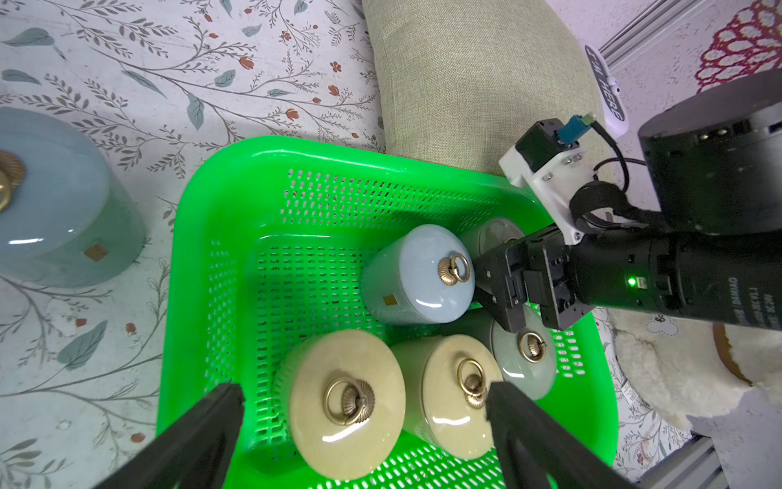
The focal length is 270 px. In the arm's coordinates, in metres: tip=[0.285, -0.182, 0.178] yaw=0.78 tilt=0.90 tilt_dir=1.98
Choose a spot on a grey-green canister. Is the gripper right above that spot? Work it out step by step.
Grey-green canister: at (487, 234)
Spot straight below the gripper: (318, 377)
Gap right in the image ≈ 0.167 m
Gap up in the image ≈ 0.116 m
Image right, in the arm's axes = (cos(yaw), sin(yaw)) = (cos(0.78), sin(0.78)) = (0.711, 0.703)
Image up, in the arm's axes = (-sin(yaw), cos(yaw)) = (-0.703, 0.711)
Move = gap right × image right + gap up × image up = 0.167 × (0.711, 0.703) + 0.116 × (-0.703, 0.711) = (0.037, 0.200) m
New position = tip + move = (0.285, -0.182) + (0.037, 0.200) = (0.322, 0.018) m
Distance to move = √(0.037² + 0.200²) = 0.203 m
Lined up (within 0.02 m)? 0.203 ≥ 0.02, so no
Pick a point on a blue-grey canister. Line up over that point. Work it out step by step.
Blue-grey canister: at (63, 203)
Spot straight below the gripper: (318, 377)
Gap right in the image ≈ -0.139 m
Gap up in the image ≈ 0.081 m
Image right, in the arm's axes = (cos(yaw), sin(yaw)) = (cos(0.78), sin(0.78)) = (0.711, 0.703)
Image up, in the arm's axes = (-sin(yaw), cos(yaw)) = (-0.703, 0.711)
Move = gap right × image right + gap up × image up = -0.139 × (0.711, 0.703) + 0.081 × (-0.703, 0.711) = (-0.156, -0.040) m
New position = tip + move = (0.285, -0.182) + (-0.156, -0.040) = (0.129, -0.222) m
Distance to move = √((-0.156)² + (-0.040)²) = 0.161 m
Lined up before moving (within 0.02 m)? 0.161 ≥ 0.02, so no
